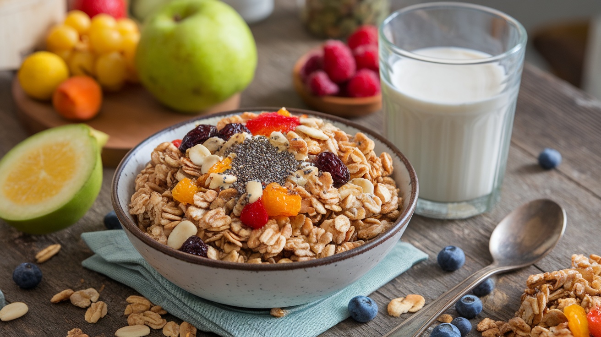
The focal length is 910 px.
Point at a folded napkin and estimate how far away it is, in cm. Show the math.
Position in the image: (227, 316)
Opposite edges: (84, 265), (381, 304)
Span in the image = sqrt((381 - 84)**2 + (304 - 265)**2) = 300 px
True span ~ 15.1 cm
Depth = focal length * true span / span in the image = 910 * 15.1 / 300 = 45.8 cm
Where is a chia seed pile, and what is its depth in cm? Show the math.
Position in the image: (260, 163)
Opposite edges: (231, 163), (302, 161)
Span in the image = sqrt((302 - 231)**2 + (163 - 161)**2) = 71 px
True span ~ 3.5 cm
Depth = focal length * true span / span in the image = 910 * 3.5 / 71 = 44.9 cm
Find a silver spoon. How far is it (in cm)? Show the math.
Position in the image: (505, 252)
Opposite edges: (384, 336), (560, 208)
Span in the image = sqrt((560 - 384)**2 + (336 - 208)**2) = 218 px
True span ~ 11.8 cm
Depth = focal length * true span / span in the image = 910 * 11.8 / 218 = 49.3 cm
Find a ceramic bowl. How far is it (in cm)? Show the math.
Position in the image: (260, 275)
Opposite edges: (123, 227), (395, 242)
Span in the image = sqrt((395 - 123)**2 + (242 - 227)**2) = 272 px
True span ~ 12.6 cm
Depth = focal length * true span / span in the image = 910 * 12.6 / 272 = 42.2 cm
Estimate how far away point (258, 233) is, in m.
0.42
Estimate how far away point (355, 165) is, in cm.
45.7
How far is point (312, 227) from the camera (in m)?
0.43
